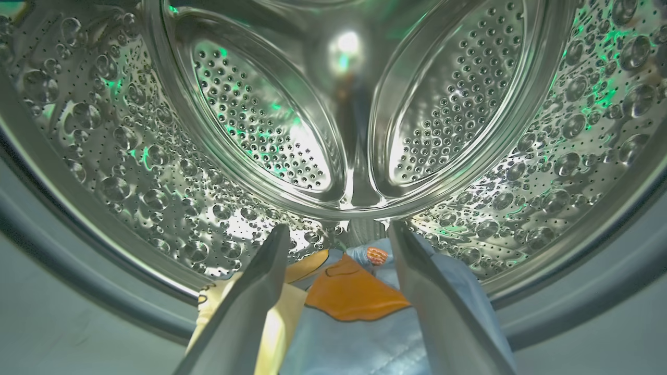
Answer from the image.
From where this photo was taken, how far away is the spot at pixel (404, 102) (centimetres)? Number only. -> 34.5
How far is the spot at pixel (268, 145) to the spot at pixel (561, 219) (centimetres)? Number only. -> 36.2
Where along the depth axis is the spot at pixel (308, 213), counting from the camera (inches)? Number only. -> 15.8
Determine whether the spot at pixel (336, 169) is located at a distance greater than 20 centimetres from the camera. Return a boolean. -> True
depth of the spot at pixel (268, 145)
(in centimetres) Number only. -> 38.4
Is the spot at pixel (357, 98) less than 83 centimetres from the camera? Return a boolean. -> True
